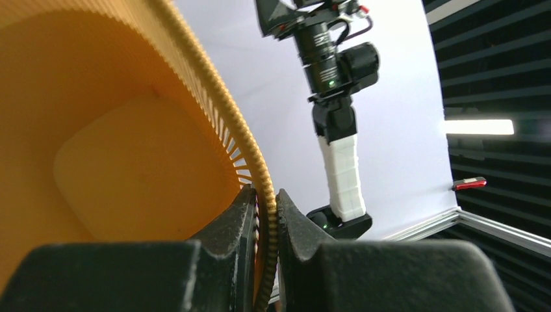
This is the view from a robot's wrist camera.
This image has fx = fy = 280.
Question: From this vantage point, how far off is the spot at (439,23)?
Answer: 1940 mm.

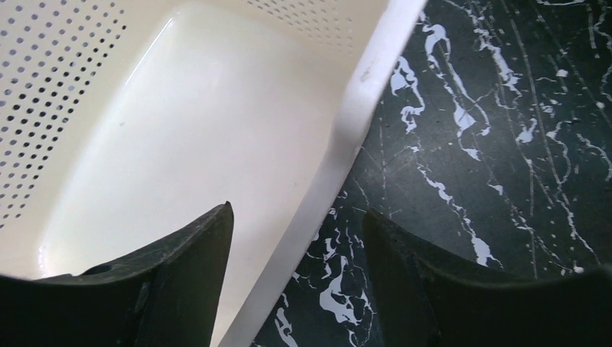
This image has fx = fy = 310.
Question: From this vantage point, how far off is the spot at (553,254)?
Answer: 237 mm.

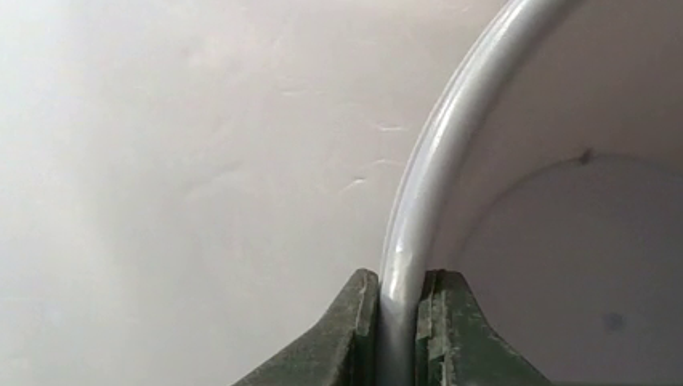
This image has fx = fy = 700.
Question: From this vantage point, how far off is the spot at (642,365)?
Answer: 194 mm.

